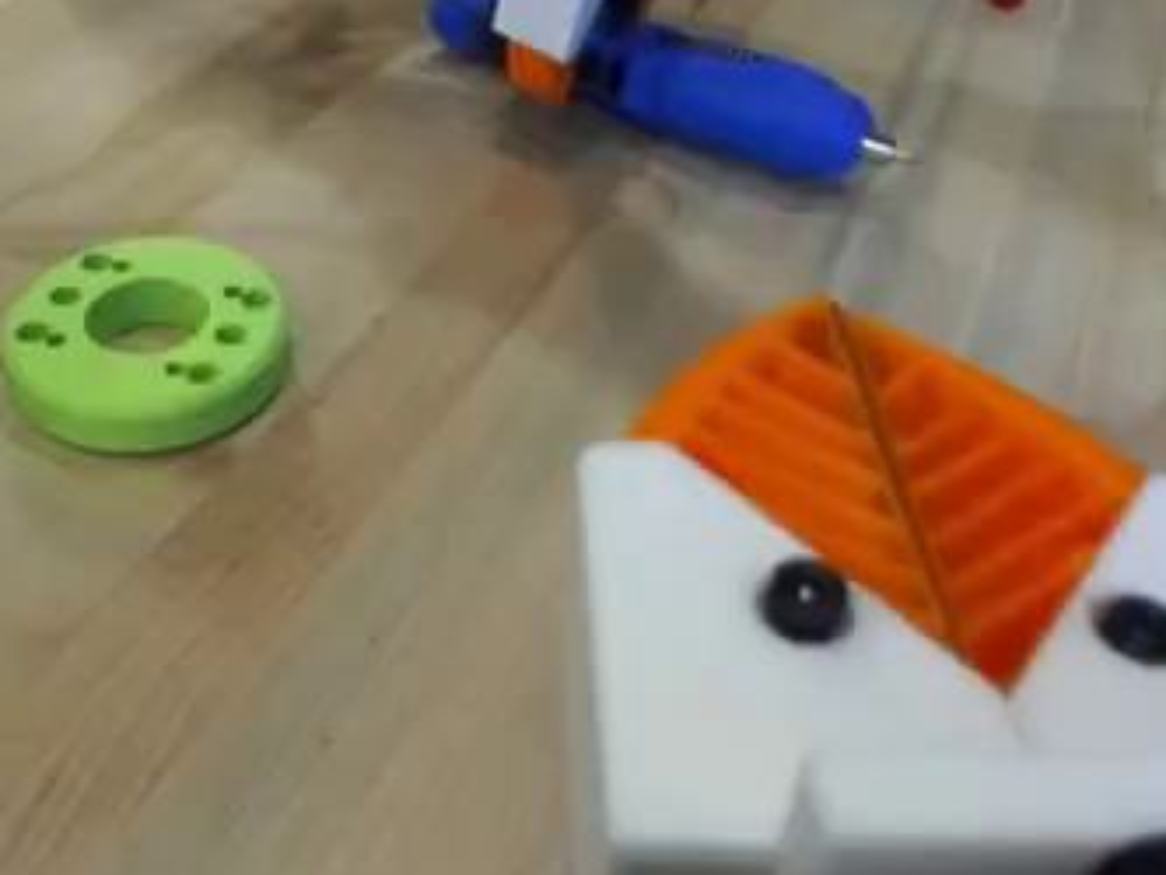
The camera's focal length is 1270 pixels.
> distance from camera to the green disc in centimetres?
42.5 centimetres
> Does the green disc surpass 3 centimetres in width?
yes
